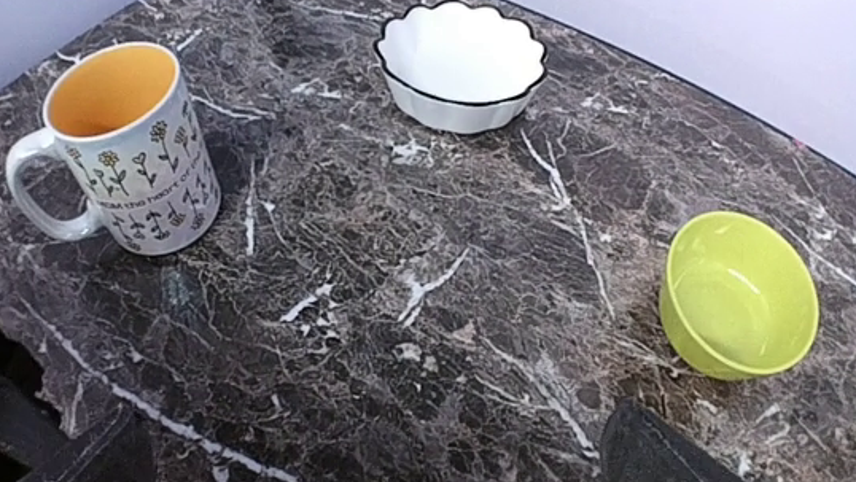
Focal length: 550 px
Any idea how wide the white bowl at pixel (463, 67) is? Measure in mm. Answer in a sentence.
Width-wise, the white bowl at pixel (463, 67) comes in at 130 mm.
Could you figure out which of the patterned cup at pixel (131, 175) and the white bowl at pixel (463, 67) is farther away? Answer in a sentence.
Of the patterned cup at pixel (131, 175) and the white bowl at pixel (463, 67), the camera is farther from the white bowl.
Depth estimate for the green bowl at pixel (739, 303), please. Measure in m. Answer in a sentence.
The green bowl at pixel (739, 303) appears at a camera distance of 0.30 m.
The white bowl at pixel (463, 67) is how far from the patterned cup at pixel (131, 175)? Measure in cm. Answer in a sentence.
The direct distance between the patterned cup at pixel (131, 175) and the white bowl at pixel (463, 67) works out to 29 cm.
